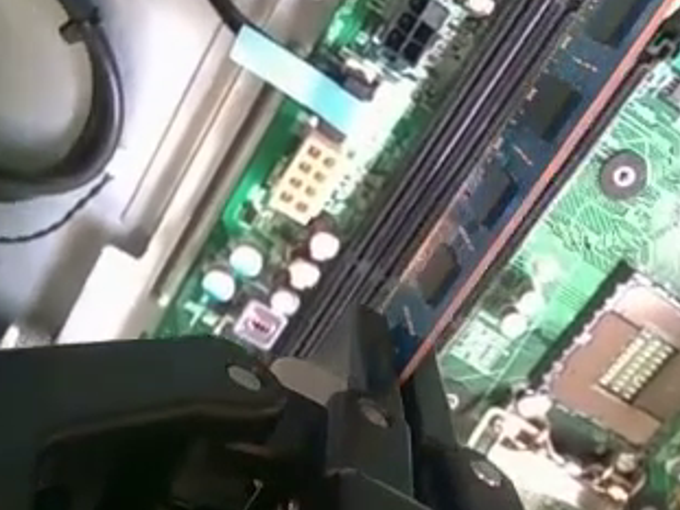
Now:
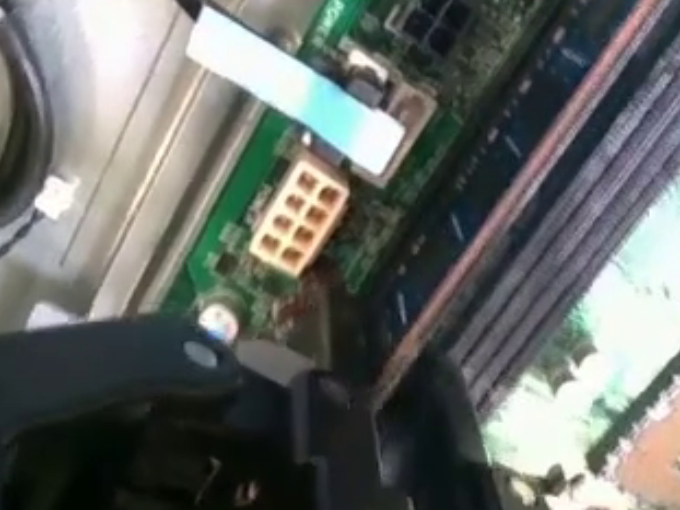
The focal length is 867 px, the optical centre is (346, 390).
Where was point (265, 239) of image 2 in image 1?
[282, 195]
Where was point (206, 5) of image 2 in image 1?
[244, 24]
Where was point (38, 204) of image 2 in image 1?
[108, 169]
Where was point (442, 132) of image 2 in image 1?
[415, 118]
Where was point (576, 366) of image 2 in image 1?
[517, 301]
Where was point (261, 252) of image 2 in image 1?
[279, 205]
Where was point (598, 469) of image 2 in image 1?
[537, 386]
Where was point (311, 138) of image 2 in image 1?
[318, 121]
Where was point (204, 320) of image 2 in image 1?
[235, 256]
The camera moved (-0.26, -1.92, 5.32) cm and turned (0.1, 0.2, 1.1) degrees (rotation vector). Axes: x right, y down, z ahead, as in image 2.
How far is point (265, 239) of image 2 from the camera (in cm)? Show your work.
Match in image 1: (282, 195)
Lens distortion: small
Corrected for the turn = (282, 195) rotated by (-0.1, -0.2, -1.1) degrees = (275, 198)
Parallax in y = 198 - 239 = -41 px
Pixels from centre = 198 - 390 = -192 px
Depth = (focal length × move down - pixels from centre × move ahead) / parallax = (867 × (-1.92) - (-192) × 5.32) / (-41) = (-1664.64 - (-1021.44)) / (-41) = -643.2 / (-41) = 15.7 cm
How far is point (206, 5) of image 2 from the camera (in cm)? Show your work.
Match in image 1: (244, 24)
Lens distortion: small
Corrected for the turn = (244, 24) rotated by (-0.1, -0.2, -1.1) degrees = (234, 28)
Parallax in x = 234 - 206 = 28 px
Pixels from centre = 234 - 346 = -112 px
Depth = (focal length × move right - pixels from centre × move ahead) / parallax = (867 × (-0.26) - (-112) × 5.32) / 28 = (-225.42 - (-595.84)) / 28 = 370.42 / 28 = 13.2 cm
